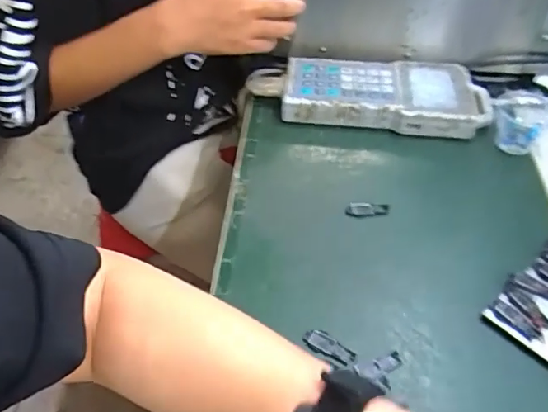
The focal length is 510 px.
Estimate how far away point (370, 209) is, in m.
0.48
